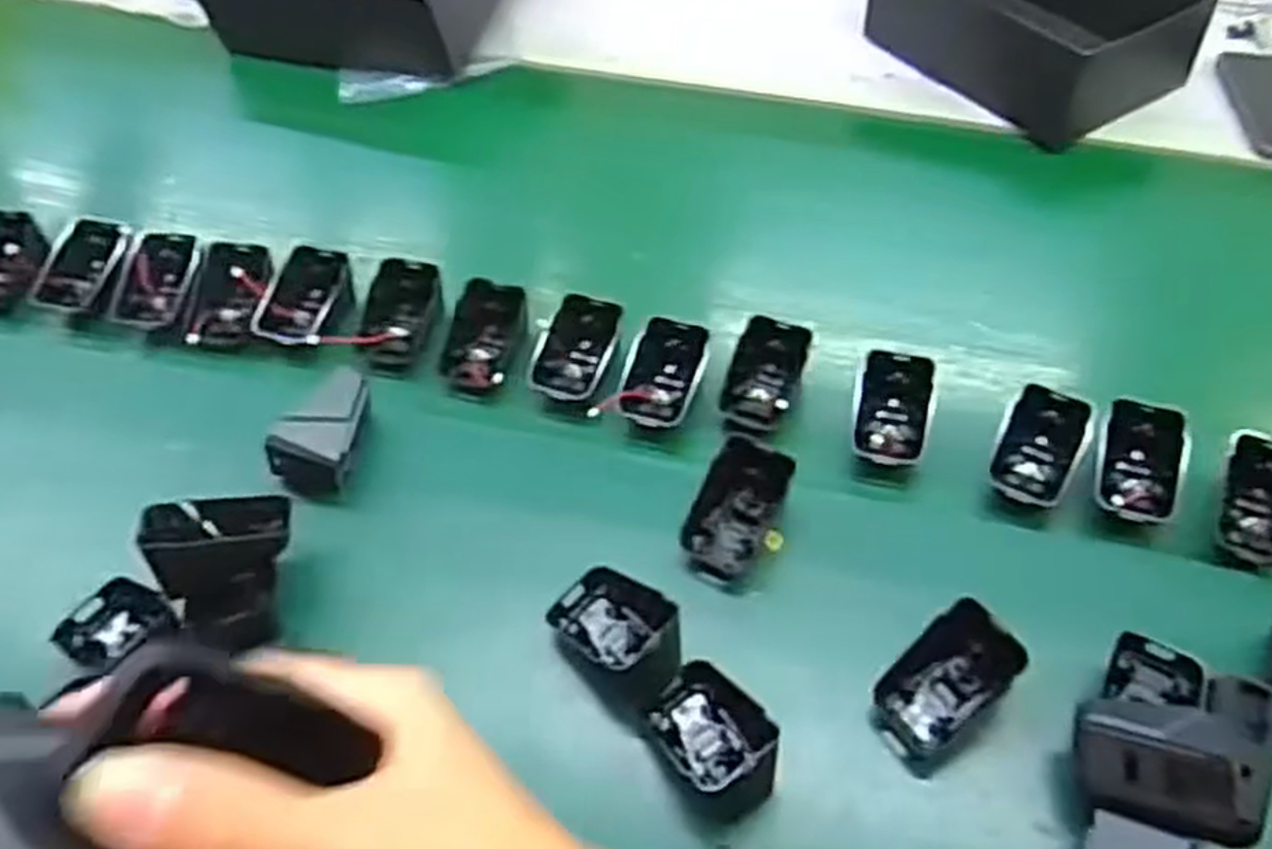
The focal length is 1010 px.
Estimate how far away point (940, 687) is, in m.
0.456
